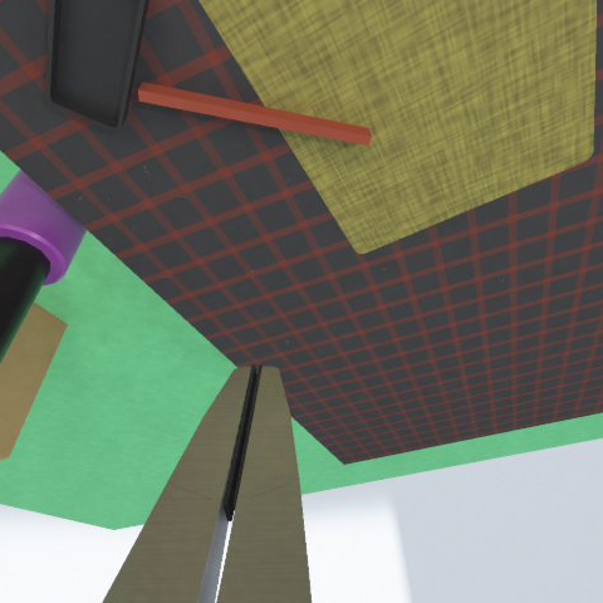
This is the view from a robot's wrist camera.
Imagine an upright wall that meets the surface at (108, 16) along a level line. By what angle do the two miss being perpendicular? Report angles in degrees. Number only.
0
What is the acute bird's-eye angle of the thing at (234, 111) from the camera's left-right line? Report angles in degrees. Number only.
11
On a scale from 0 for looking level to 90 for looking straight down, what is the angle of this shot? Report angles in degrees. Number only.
41
